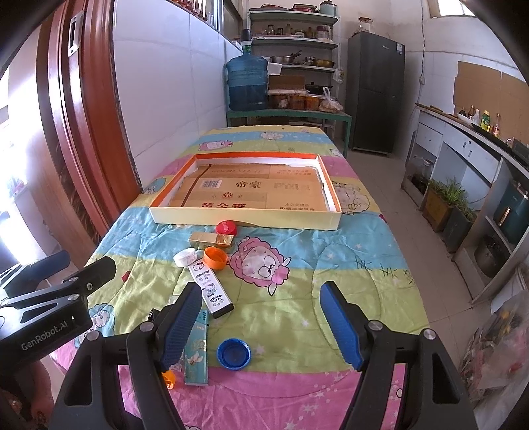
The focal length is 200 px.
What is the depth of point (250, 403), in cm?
13.0
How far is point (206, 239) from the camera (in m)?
0.26
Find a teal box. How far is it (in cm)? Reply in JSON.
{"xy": [197, 357], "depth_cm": 15.5}
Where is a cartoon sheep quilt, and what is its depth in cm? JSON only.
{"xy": [298, 297], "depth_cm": 21.3}
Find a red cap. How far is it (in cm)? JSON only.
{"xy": [225, 228], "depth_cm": 28.2}
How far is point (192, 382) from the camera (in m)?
0.14
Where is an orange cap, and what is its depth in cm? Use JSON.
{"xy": [215, 257], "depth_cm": 23.5}
